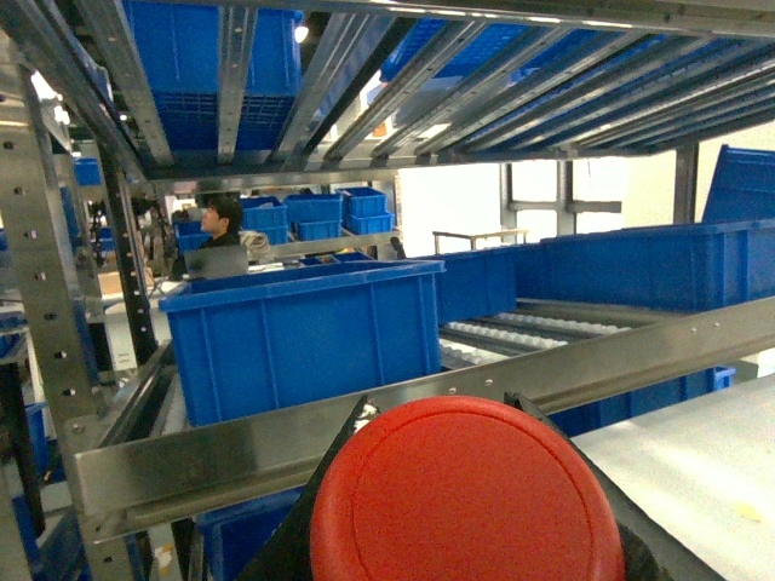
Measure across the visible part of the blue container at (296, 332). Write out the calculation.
Real size ≈ 32.1 cm
Opposite edges: (176, 358), (435, 302)
Size in pixels = √((435 − 176)² + (358 − 302)²) = 265 px
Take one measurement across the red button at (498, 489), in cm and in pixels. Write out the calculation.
Real size ≈ 3.6 cm
Opposite edges: (320, 489), (601, 489)
Size in pixels = 601 − 320 = 281 px
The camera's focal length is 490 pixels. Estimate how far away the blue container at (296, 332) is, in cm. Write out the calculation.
Depth = focal length × real size / size in pixels = 490 × 32.1 / 265 = 59.4 cm
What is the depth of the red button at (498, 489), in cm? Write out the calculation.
Depth = focal length × real size / size in pixels = 490 × 3.6 / 281 = 6.3 cm
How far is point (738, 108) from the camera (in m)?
1.343
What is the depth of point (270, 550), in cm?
6.3
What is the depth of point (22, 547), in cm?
58.8
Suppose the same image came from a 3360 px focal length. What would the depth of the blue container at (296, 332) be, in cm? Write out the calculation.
Depth = focal length × real size / size in pixels = 3360 × 32.1 / 265 = 407.0 cm
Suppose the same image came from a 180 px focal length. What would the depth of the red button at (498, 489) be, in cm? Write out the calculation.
Depth = focal length × real size / size in pixels = 180 × 3.6 / 281 = 2.3 cm
